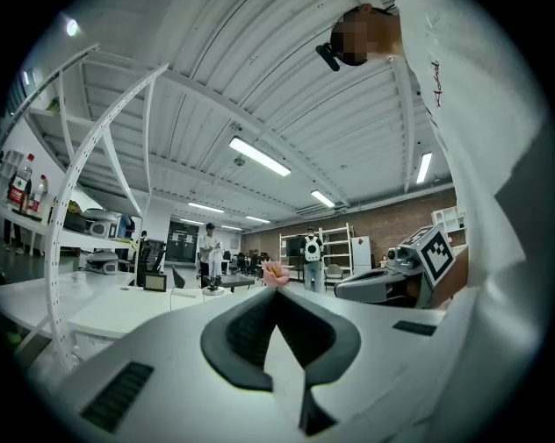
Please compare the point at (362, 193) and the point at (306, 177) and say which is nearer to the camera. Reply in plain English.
The point at (306, 177), I think.
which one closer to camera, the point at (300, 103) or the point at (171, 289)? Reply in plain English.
Looks like the point at (171, 289).
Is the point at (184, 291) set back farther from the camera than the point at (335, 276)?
no
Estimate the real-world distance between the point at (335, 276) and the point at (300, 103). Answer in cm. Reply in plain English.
Approximately 396 cm.
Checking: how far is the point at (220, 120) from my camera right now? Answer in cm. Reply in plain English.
Looks like 160 cm.
